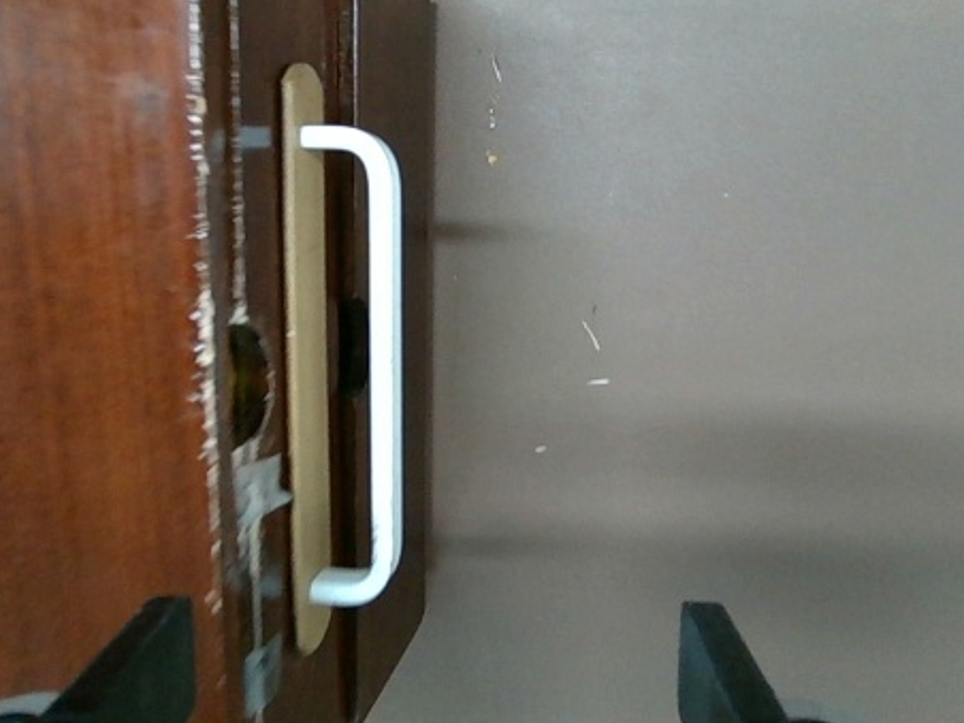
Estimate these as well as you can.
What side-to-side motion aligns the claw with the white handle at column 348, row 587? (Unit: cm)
left: 3.9 cm
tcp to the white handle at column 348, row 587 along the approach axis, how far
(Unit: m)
about 0.116 m
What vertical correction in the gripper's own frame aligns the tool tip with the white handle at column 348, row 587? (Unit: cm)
down: 4.4 cm
